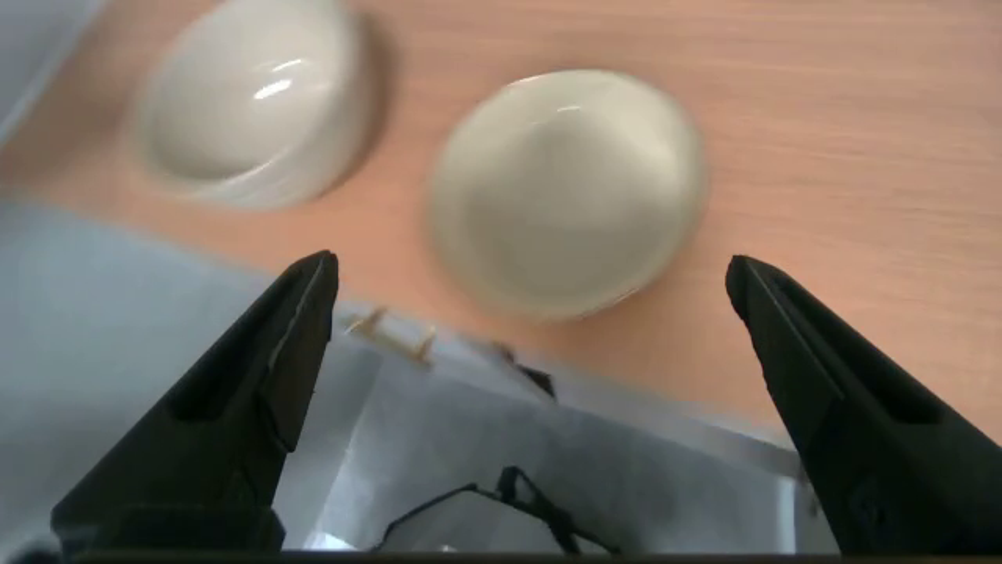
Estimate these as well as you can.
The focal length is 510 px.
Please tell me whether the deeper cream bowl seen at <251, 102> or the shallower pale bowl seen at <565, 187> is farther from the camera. The deeper cream bowl is the more distant one.
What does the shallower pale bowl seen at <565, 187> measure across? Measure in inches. About 6.6 inches.
